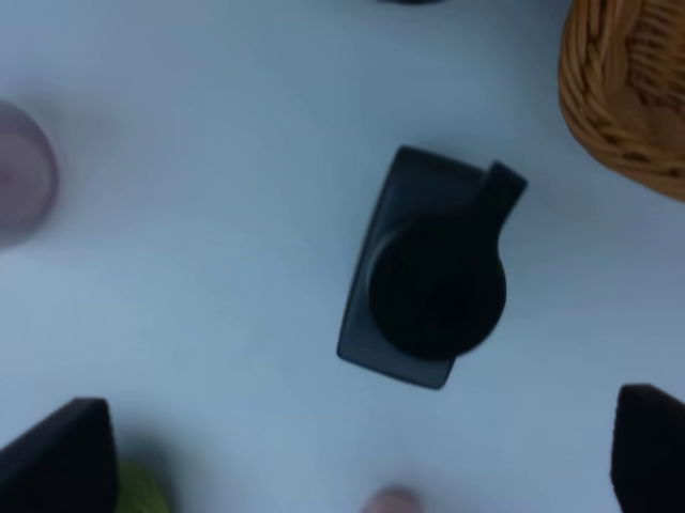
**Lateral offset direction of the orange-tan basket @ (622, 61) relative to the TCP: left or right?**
right

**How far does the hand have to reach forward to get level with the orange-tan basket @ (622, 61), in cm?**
14.6

